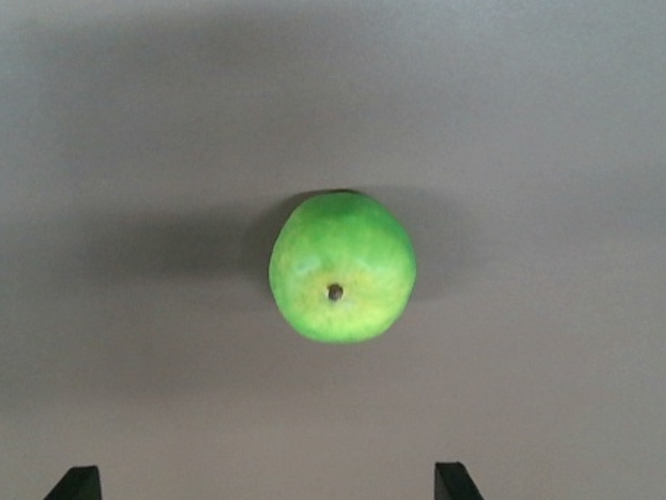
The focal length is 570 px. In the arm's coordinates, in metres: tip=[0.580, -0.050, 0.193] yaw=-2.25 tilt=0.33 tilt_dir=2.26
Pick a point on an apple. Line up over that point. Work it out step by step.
Apple: pixel (342, 268)
Where the gripper would land: (299, 272)
Gap right in the picture: about 0.022 m
Gap up in the picture: about 0.003 m
Picture right, in the arm's axes = (cos(yaw), sin(yaw)) = (cos(-2.25), sin(-2.25)) = (-0.628, -0.778)
Picture up, in the arm's axes = (-sin(yaw), cos(yaw)) = (0.778, -0.628)
Move = gap right * picture right + gap up * picture up = 0.022 * (-0.628, -0.778) + 0.003 * (0.778, -0.628) = (-0.011, -0.019) m
New position = tip + move = (0.580, -0.050) + (-0.011, -0.019) = (0.569, -0.069) m
Distance to move = sqrt((-0.011)^2 + (-0.019)^2) = 0.022 m
Lined up before moving (within 0.02 m)? 0.022 >= 0.02, so no
